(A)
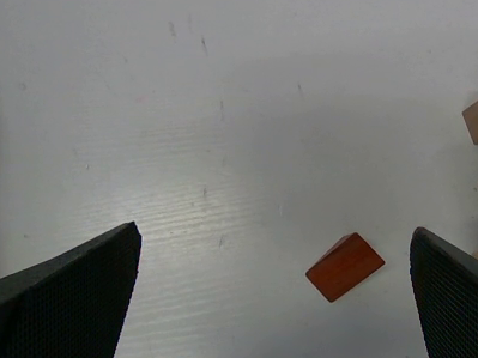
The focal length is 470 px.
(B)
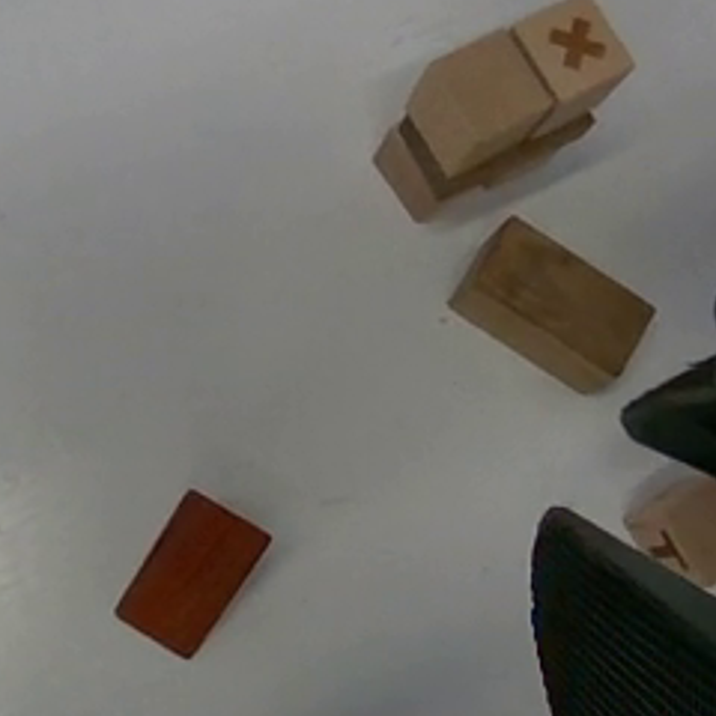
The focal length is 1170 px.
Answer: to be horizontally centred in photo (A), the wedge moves left.
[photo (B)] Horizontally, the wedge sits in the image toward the left.
